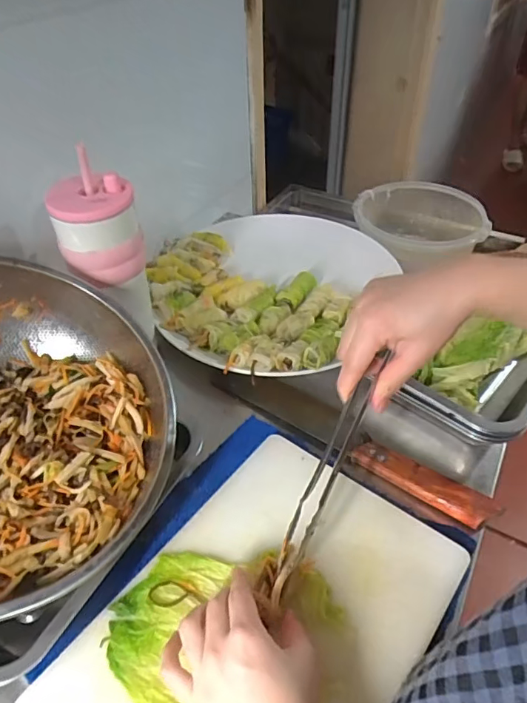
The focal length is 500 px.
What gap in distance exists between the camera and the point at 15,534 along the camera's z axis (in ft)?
1.33

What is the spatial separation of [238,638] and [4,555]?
0.667ft

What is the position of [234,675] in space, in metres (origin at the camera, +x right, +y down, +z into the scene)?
(-0.018, 0.201, 0.309)

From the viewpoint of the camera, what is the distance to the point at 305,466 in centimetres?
49.8

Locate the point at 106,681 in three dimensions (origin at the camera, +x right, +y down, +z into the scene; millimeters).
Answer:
(-115, 243, 368)

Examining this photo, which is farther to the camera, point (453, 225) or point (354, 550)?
point (453, 225)

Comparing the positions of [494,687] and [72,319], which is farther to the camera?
[72,319]

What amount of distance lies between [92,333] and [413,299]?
1.064ft

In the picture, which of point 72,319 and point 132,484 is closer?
point 132,484

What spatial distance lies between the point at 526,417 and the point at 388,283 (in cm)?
20.9

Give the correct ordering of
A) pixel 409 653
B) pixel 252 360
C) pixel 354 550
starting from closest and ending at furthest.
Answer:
pixel 409 653 → pixel 354 550 → pixel 252 360

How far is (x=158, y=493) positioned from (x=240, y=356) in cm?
18.8

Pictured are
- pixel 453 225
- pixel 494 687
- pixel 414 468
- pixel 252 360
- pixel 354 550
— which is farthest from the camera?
pixel 453 225

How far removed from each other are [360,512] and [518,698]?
23.8 centimetres

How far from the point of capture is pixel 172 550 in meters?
0.44

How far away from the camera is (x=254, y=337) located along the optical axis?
1.930ft

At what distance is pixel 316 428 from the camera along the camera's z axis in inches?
21.47

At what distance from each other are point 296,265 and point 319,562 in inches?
17.47

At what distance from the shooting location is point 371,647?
0.38 m

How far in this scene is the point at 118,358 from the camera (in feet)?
1.71

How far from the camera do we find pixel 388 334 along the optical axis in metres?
0.38

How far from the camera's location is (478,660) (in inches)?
9.91

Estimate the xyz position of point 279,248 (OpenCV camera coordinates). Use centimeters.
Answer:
(2.4, -15.6, 75.8)
